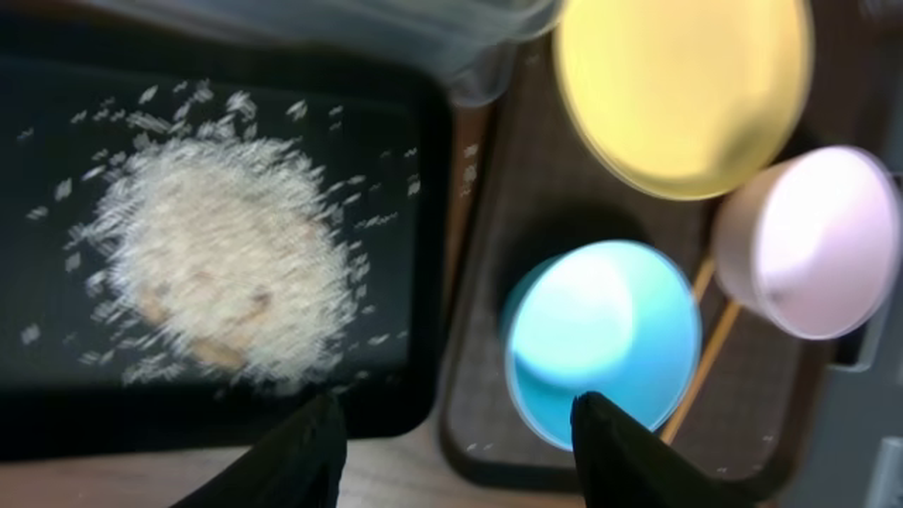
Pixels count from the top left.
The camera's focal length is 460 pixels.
### If I'm the end effector, what's the offset to the black tray at (76, 62) from my fingertips (m)? Use a full sentence.
From the current fingertip position, the black tray at (76, 62) is reached by moving 0.178 m to the left, 0.060 m up and 0.161 m forward.

